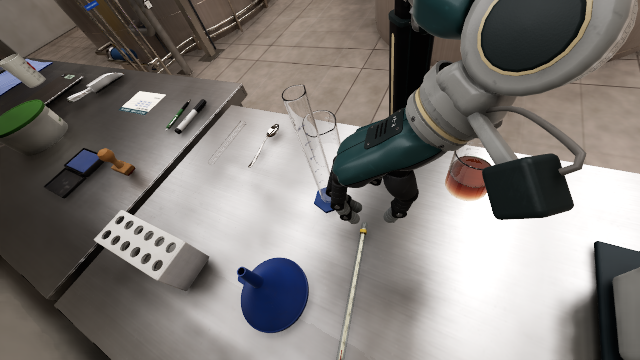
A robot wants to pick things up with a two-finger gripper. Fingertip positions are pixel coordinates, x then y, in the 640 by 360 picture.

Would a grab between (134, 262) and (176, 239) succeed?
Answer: No

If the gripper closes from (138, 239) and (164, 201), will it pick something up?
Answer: No

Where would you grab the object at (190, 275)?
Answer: [[131, 269], [165, 226]]

